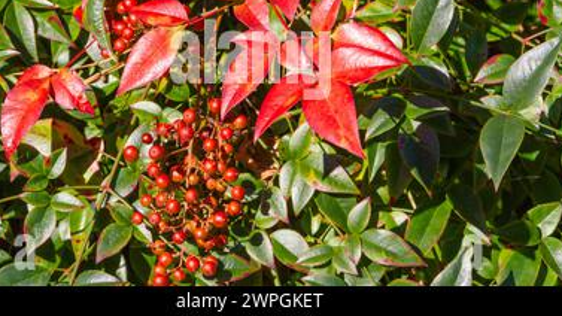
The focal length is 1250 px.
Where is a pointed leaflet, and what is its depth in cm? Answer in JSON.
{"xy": [24, 106], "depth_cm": 56.4}
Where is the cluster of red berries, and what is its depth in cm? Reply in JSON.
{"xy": [190, 191], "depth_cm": 56.8}
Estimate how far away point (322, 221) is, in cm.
61.0
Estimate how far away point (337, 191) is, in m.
0.585
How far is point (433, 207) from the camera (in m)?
0.595
